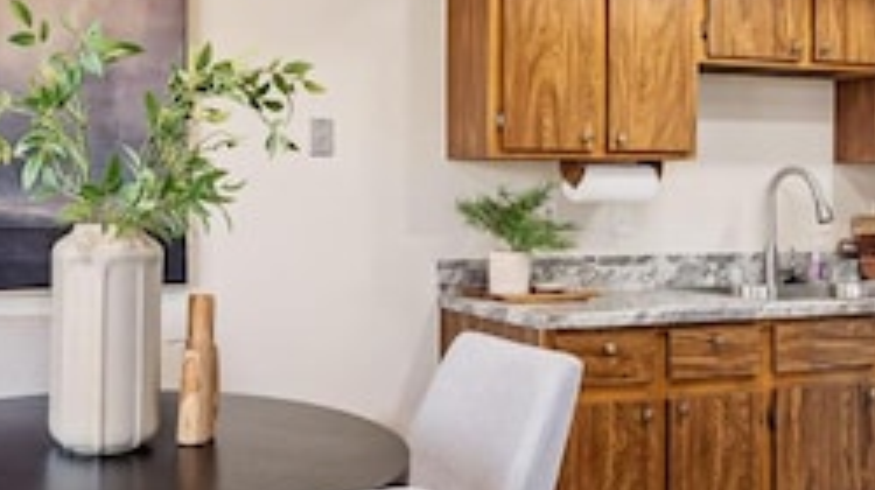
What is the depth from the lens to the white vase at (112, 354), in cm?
179.9
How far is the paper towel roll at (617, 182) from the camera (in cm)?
350.6
